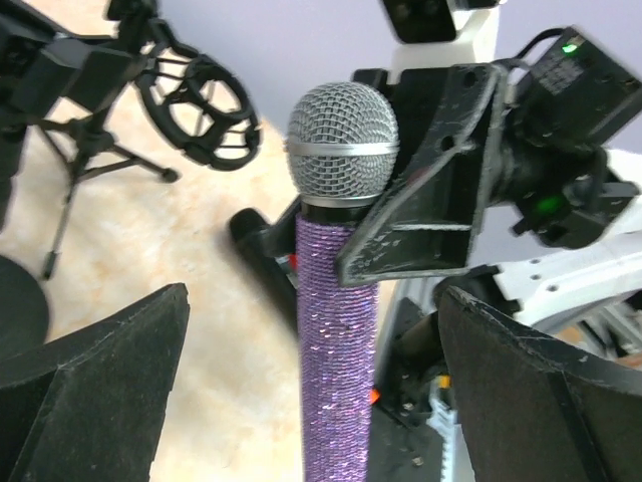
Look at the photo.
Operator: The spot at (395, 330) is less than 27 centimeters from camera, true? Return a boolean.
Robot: False
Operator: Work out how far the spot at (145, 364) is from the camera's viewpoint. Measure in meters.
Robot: Roughly 0.112 meters from the viewpoint.
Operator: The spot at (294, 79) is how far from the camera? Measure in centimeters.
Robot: The camera is 75.1 centimeters from the spot at (294, 79).
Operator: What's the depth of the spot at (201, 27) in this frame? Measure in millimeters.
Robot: Maybe 756 millimeters.
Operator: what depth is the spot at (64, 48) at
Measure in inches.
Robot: About 6.4 inches from the camera.
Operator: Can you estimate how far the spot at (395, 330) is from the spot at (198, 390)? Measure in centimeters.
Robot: Just about 28.4 centimeters.
